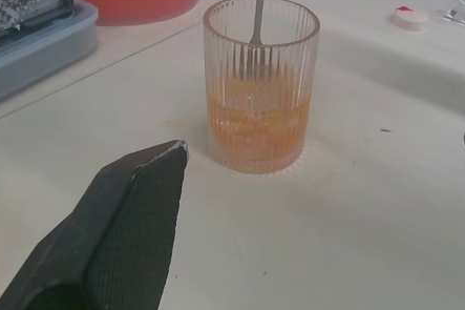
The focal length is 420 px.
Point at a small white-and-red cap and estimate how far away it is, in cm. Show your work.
Pixel: (410, 18)
Edge pixels: (392, 13), (425, 24)
Size in the image = sqrt((425 - 392)^2 + (24 - 13)^2) = 35 px
True size ≈ 3.8 cm
Distance from the camera = focal length * true size / size in the image = 420 * 3.8 / 35 = 45.6 cm
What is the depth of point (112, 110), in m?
0.313
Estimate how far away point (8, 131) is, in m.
0.287
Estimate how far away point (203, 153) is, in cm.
28.1
